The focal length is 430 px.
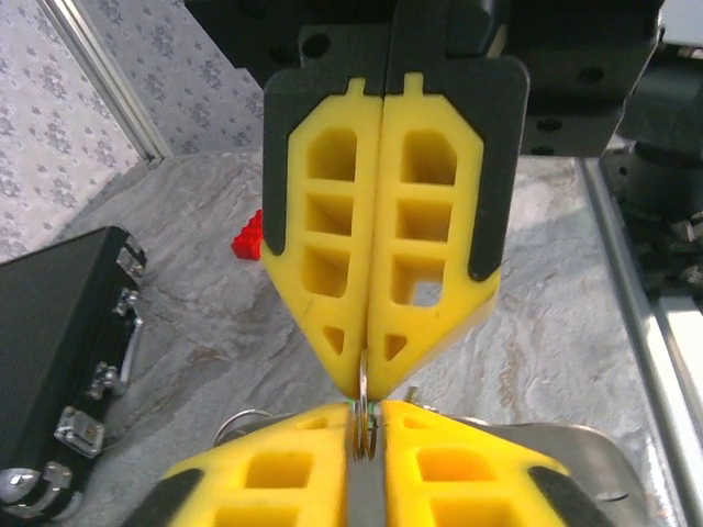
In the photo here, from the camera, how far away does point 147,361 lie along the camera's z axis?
41.3cm

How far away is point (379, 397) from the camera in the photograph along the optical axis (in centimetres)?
9.0

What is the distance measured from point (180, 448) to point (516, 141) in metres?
0.352

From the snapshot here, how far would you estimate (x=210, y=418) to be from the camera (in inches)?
13.81

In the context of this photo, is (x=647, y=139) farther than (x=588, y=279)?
No

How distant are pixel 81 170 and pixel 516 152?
80.8 cm

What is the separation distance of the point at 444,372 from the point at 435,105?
0.912ft

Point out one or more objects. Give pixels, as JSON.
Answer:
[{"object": "keyring", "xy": [364, 412]}]

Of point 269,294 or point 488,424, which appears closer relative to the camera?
point 488,424

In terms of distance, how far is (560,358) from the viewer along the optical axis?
12.32 inches

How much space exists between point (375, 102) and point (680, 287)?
34.4cm

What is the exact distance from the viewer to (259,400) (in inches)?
13.86

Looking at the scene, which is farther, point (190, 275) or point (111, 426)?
point (190, 275)

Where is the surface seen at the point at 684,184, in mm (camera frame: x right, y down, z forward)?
(259, -63, 336)

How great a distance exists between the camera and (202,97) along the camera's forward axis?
753 mm

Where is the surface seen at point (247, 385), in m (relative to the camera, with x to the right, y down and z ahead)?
(-0.093, 0.103, 0.365)

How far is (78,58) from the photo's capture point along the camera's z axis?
710mm

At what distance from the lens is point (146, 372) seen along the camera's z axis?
404 millimetres
